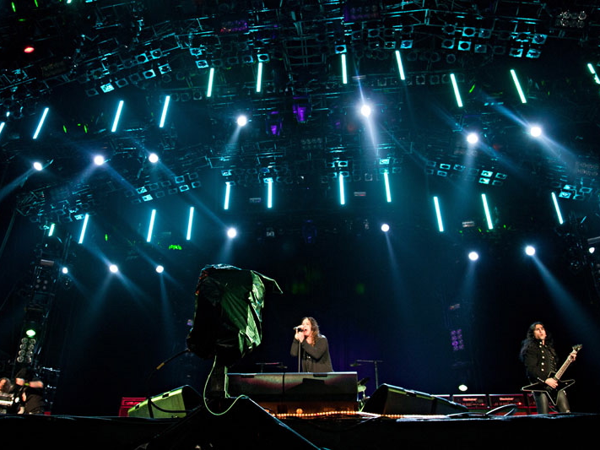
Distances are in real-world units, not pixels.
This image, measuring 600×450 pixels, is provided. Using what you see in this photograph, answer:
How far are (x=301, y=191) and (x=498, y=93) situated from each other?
5591 mm

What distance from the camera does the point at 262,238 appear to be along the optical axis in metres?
12.2

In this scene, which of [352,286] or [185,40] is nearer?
[185,40]

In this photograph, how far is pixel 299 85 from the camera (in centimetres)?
851

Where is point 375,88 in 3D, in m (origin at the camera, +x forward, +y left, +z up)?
(8.65, -1.61, 2.90)

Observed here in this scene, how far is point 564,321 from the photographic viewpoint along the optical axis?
10.5m

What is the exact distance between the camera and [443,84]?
9.24 metres

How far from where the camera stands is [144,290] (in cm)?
1235

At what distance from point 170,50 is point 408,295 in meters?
8.91

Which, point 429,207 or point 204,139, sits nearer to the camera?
point 204,139

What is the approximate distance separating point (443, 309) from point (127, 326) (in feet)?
30.3

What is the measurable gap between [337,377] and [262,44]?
682 cm

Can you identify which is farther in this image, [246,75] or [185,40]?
[246,75]

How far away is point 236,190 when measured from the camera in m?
12.5

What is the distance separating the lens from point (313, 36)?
7.54 meters

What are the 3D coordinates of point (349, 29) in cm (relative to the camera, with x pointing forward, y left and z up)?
(749, -91, 358)

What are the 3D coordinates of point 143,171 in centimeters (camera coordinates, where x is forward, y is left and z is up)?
(1040, 402, 137)

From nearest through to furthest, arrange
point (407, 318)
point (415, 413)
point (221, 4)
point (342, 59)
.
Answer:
point (415, 413)
point (221, 4)
point (342, 59)
point (407, 318)

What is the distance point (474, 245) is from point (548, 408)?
5.79 meters

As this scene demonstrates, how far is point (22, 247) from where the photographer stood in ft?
32.8

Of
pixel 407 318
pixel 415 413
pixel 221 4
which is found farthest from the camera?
pixel 407 318

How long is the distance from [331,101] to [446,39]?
8.34 feet

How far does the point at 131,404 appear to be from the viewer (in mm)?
8136
